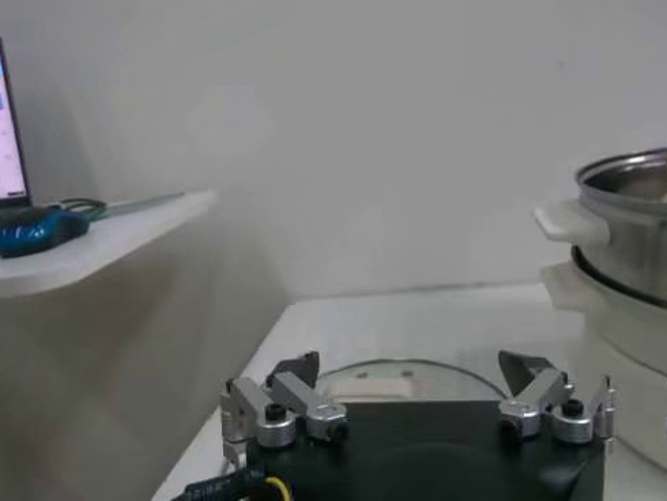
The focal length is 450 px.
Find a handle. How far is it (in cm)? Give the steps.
Location: (571, 225)
Edges: (539, 224), (605, 220)
Span in pixels = sqrt((605 - 539)**2 + (224 - 220)**2) = 66 px
Actual span ~ 5.1 cm
Distance = focal length * actual span / span in pixels = 450 * 5.1 / 66 = 34.8 cm
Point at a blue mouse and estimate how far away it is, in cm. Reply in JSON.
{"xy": [38, 229], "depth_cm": 41.0}
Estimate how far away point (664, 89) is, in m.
0.622
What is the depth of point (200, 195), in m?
0.655
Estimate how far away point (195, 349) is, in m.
0.848
